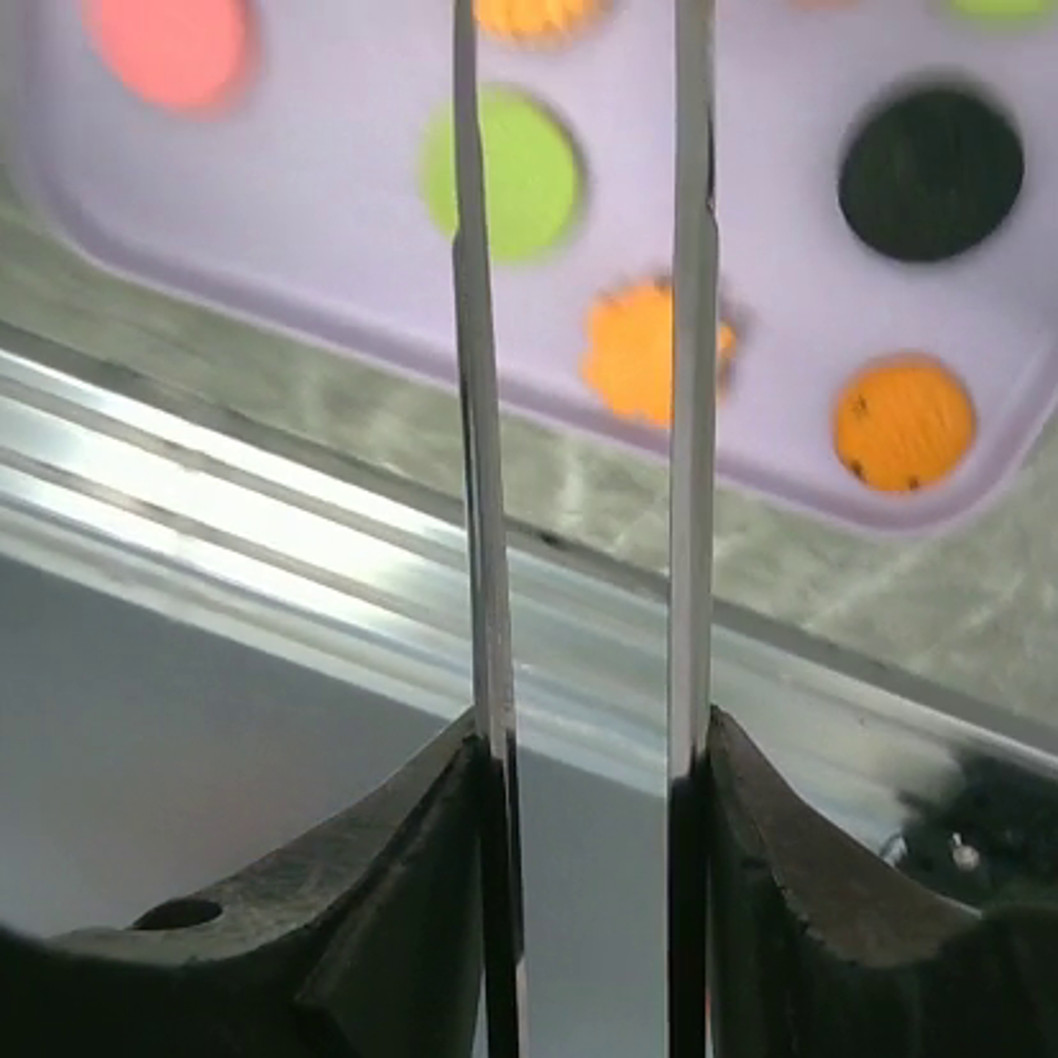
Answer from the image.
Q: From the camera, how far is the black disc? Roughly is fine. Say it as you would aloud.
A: Ten inches.
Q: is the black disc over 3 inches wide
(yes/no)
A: No.
